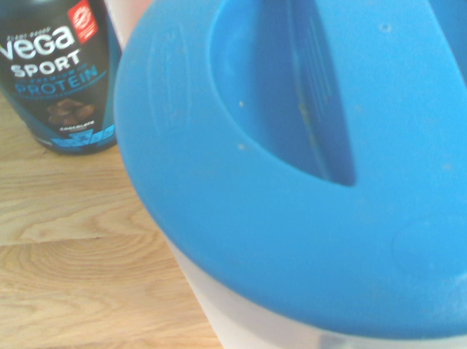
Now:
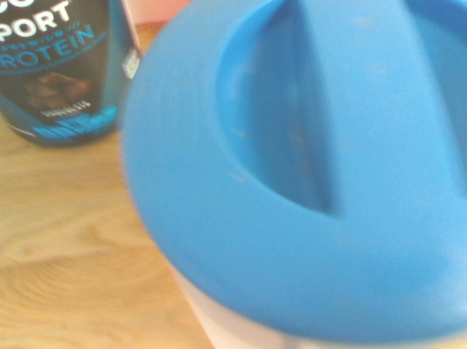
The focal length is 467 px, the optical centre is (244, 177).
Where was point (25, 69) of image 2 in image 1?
[46, 96]
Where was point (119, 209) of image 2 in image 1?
[115, 205]
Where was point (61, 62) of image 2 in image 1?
[72, 91]
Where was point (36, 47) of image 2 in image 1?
[55, 81]
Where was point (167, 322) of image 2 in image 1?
[147, 293]
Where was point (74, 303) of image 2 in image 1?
[76, 276]
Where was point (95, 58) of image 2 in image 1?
[99, 88]
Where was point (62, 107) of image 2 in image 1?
[73, 124]
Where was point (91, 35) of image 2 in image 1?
[95, 73]
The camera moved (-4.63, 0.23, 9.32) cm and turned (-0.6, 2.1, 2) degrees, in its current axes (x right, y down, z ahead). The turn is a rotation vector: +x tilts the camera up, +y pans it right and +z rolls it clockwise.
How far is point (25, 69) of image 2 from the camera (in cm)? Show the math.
Match in image 1: (46, 96)
Lens distortion: small
Corrected for the turn = (46, 96) rotated by (0.6, -2.1, -2) degrees = (22, 97)
Parallax in y = 97 - 69 = 28 px
Pixels from centre = 97 - 177 = -80 px
Depth = (focal length * move down - pixels from centre * move ahead) / parallax = (467 * 0.23 - (-80) * 9.32) / 28 = (107.41 - (-745.6)) / 28 = 853.01 / 28 = 30.5 cm
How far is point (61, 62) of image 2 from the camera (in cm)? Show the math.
Match in image 1: (72, 91)
Lens distortion: small
Corrected for the turn = (72, 91) rotated by (0.6, -2.1, -2) degrees = (49, 91)
Parallax in y = 91 - 62 = 29 px
Pixels from centre = 91 - 177 = -86 px
Depth = (focal length * move down - pixels from centre * move ahead) / parallax = (467 * 0.23 - (-86) * 9.32) / 29 = (107.41 - (-801.52)) / 29 = 908.93 / 29 = 31.3 cm
